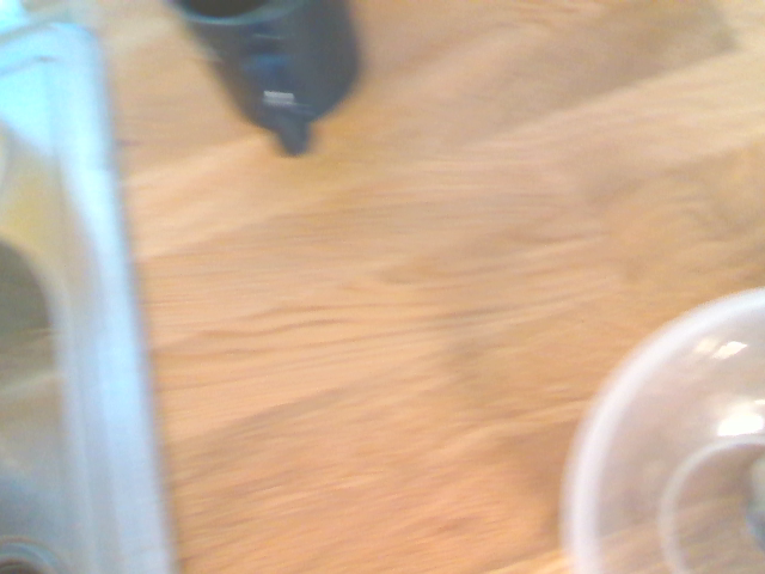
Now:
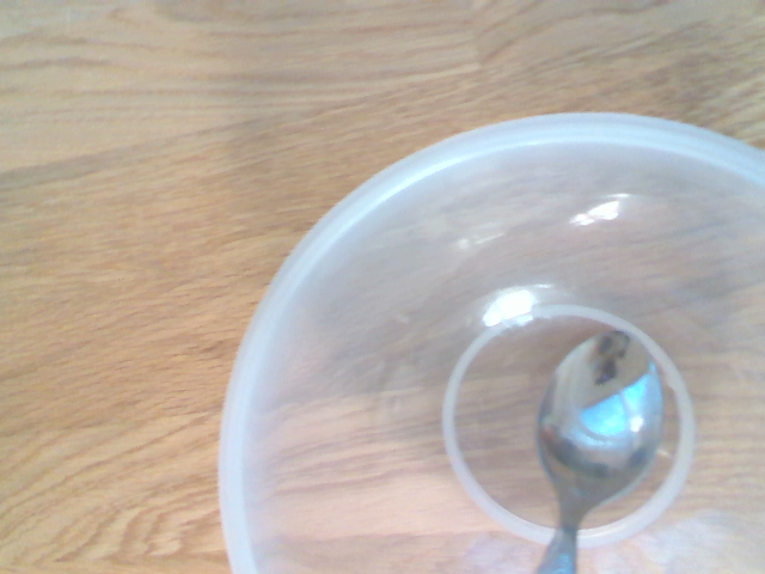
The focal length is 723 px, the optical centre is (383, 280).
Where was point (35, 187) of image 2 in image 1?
[288, 418]
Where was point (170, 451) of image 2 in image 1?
out of view
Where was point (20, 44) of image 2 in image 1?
[270, 314]
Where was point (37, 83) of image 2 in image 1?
[285, 340]
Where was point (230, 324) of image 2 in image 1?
[467, 508]
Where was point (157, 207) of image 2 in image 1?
[392, 419]
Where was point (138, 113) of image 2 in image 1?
[369, 351]
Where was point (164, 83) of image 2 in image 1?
[387, 327]
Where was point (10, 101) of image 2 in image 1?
[263, 356]
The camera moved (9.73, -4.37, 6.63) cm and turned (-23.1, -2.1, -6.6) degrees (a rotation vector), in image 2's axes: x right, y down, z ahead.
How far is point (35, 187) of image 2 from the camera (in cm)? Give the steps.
Same point in image 1: (288, 418)
Lens distortion: small
Corrected for the turn = (288, 418) rotated by (23.1, 2.1, 6.6) degrees = (316, 113)
Disparity in x = 316 - 35 = 281 px
Pixels from centre = 316 - 383 = -67 px
Depth = (focal length · move right - pixels from centre · move ahead) / disparity = (723 · 9.73 - (-67) · 6.63) / 281 = (7034.79 - (-444.21)) / 281 = 7479 / 281 = 26.6 cm
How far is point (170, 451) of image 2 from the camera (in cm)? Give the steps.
Same point in image 1: out of view, so can't triangulate
Estimated depth ≈ 26.1 cm
